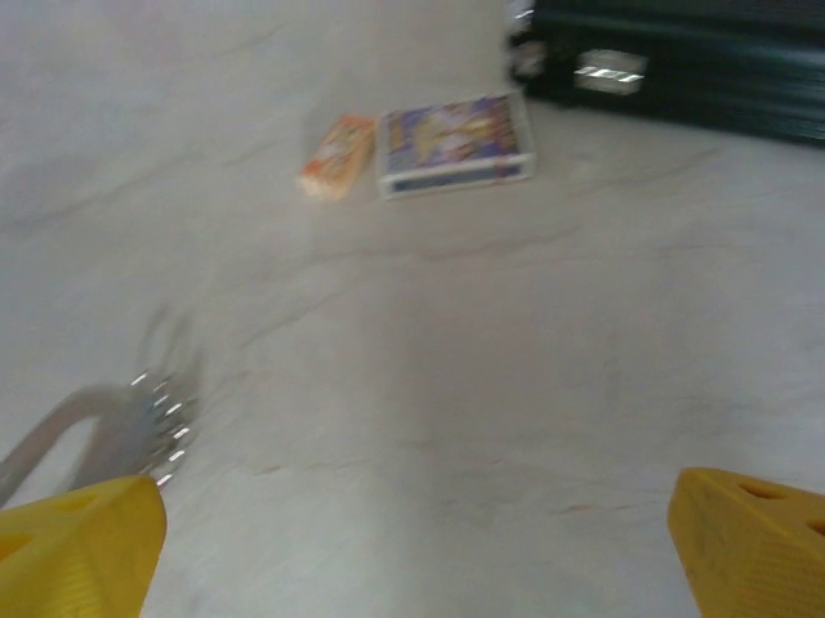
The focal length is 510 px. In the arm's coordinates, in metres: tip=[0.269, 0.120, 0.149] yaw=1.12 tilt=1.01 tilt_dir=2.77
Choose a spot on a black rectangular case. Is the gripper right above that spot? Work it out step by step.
Black rectangular case: pixel (737, 65)
Where the gripper would land: (459, 564)
Error right in the image ≈ 0.159 m
Error up in the image ≈ 0.222 m
Image right, in the arm's axes = (cos(yaw), sin(yaw)) = (cos(1.12), sin(1.12)) = (0.436, 0.900)
Image up, in the arm's axes = (-sin(yaw), cos(yaw)) = (-0.900, 0.436)
Move = error right × image right + error up × image up = 0.159 × (0.436, 0.900) + 0.222 × (-0.900, 0.436) = (-0.130, 0.240) m
Goal = tip + move = (0.269, 0.120) + (-0.130, 0.240) = (0.139, 0.360) m
Distance to move = √((-0.130)² + 0.240²) = 0.273 m
Lined up (within 0.02 m)? 0.273 ≥ 0.02, so no
